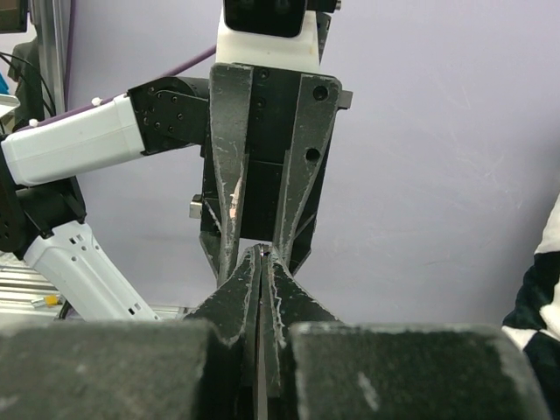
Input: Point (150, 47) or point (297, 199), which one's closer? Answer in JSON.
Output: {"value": "point (297, 199)"}
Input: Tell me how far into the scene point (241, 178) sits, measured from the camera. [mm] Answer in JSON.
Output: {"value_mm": 184}
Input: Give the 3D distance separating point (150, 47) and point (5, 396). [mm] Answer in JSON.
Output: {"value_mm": 655}
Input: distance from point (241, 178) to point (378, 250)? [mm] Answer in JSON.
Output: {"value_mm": 599}
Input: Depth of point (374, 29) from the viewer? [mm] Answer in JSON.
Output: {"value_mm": 609}
